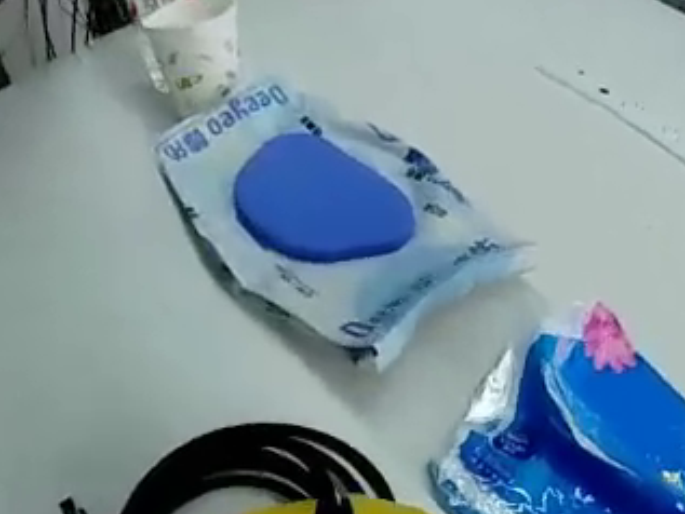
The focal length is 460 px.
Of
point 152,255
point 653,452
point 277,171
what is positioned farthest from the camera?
point 277,171

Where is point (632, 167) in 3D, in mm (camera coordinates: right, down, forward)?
(198, -65, 265)

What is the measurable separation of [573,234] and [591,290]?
3.8 cm

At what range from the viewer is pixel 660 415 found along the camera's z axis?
5.93 inches

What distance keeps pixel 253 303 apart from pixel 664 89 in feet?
1.435

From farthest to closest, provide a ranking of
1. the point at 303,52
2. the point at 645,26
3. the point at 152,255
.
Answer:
the point at 645,26 > the point at 303,52 > the point at 152,255

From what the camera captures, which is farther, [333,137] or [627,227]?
[333,137]

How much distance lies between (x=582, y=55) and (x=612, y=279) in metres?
0.304

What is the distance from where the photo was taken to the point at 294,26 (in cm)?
43.1

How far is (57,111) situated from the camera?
1.190ft

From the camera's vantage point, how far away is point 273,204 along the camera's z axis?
0.230 metres

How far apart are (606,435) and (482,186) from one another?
0.157 m

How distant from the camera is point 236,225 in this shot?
228 mm

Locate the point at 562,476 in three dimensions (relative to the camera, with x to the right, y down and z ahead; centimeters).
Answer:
(8.0, 7.6, 13.7)

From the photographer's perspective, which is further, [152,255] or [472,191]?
[472,191]

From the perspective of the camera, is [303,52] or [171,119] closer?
[171,119]

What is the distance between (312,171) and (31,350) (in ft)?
0.580

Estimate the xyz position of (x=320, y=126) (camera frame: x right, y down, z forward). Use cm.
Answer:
(-1.3, -8.1, 27.6)

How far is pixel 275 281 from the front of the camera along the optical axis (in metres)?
0.194

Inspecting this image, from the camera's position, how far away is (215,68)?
0.914 ft

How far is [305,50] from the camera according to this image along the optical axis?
0.386 m

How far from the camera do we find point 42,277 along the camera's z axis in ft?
0.727

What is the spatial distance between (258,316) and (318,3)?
17.25 inches
